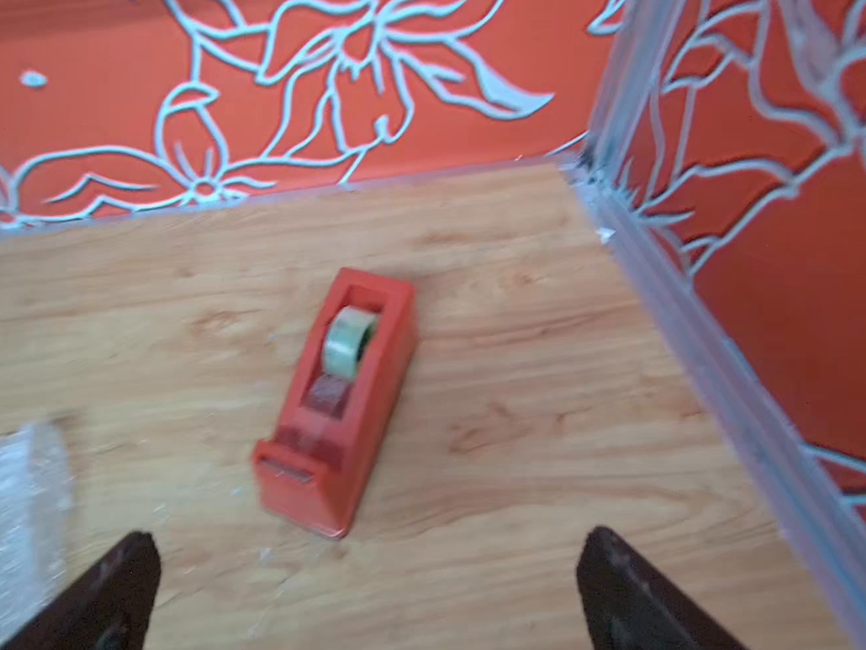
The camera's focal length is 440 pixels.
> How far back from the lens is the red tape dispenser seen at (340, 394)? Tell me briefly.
Its depth is about 27.3 centimetres.
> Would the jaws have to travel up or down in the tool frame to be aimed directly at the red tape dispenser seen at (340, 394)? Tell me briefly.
The gripper should go down.
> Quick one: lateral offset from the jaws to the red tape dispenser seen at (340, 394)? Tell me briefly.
My estimate is 2.1 centimetres left.
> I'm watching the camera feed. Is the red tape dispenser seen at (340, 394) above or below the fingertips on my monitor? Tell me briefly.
The red tape dispenser seen at (340, 394) appears above the fingertips in the image.
